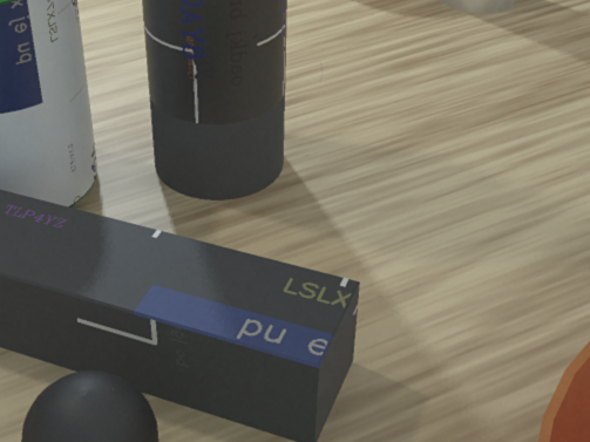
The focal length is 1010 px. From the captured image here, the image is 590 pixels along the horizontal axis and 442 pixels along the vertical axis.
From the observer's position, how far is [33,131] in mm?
398

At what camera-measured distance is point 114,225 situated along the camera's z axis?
0.366 m

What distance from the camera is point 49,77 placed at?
1.284 feet

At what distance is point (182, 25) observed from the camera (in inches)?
15.49

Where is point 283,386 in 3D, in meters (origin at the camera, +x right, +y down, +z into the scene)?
(-0.004, 0.053, 0.325)

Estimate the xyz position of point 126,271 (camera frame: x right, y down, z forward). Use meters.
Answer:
(-0.058, 0.017, 0.346)

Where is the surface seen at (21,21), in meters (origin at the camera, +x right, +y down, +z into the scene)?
(-0.102, -0.074, 0.369)

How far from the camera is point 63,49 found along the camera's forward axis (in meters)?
0.393

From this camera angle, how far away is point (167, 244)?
358 millimetres

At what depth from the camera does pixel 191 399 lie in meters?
0.346

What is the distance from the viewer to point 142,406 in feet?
1.004

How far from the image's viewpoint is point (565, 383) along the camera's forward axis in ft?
0.999
